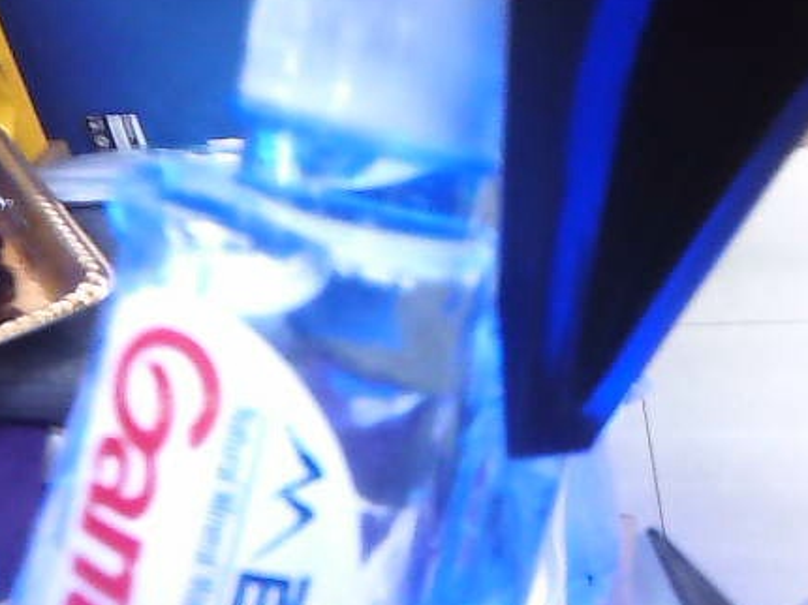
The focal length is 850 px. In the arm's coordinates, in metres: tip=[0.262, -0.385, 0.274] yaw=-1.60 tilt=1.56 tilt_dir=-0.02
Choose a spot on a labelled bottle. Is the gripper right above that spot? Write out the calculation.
Labelled bottle: at (279, 425)
Where the gripper would land: (304, 541)
Gap right in the picture ≈ 0.007 m, ignoring height (the point only appears left of the landing spot because of the viewpoint)
Gap up in the picture ≈ -0.013 m, ignoring height (the point only appears above the landing spot because of the viewpoint)
Picture right, in the arm's axes = (cos(yaw), sin(yaw)) = (cos(-1.60), sin(-1.60)) = (-0.029, -1.000)
Picture up, in the arm's axes = (-sin(yaw), cos(yaw)) = (1.000, -0.029)
Move = gap right * picture right + gap up * picture up = 0.007 * (-0.029, -1.000) + (-0.013) * (1.000, -0.029) = (-0.013, -0.007) m
Goal = tip + move = (0.262, -0.385) + (-0.013, -0.007) = (0.249, -0.392) m
Distance to move = sqrt((-0.013)^2 + (-0.007)^2) = 0.015 m
Lined up (within 0.02 m)? 0.015 < 0.02, so yes
